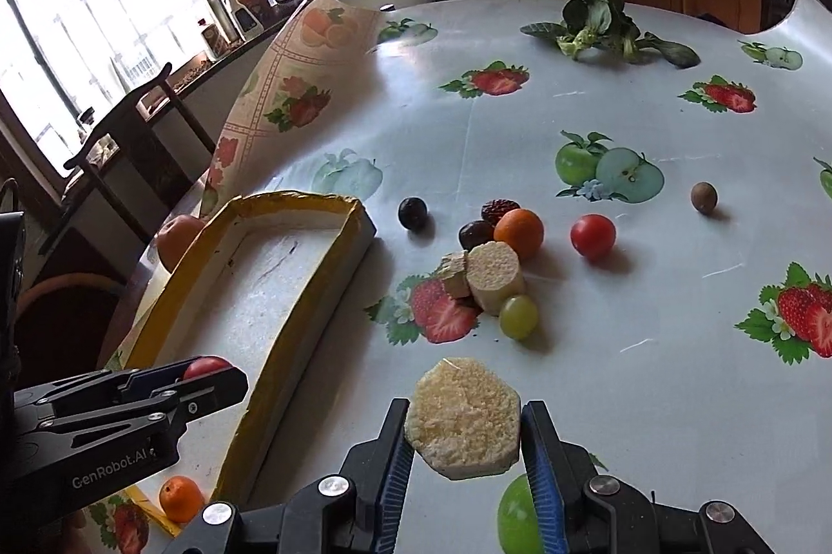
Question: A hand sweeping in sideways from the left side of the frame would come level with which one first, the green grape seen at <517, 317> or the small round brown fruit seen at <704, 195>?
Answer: the green grape

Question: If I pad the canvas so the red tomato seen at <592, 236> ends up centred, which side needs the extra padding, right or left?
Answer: right

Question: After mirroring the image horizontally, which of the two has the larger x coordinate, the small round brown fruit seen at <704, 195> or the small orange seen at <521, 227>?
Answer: the small orange

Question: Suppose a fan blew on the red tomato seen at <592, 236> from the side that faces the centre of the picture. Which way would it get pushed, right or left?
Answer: right

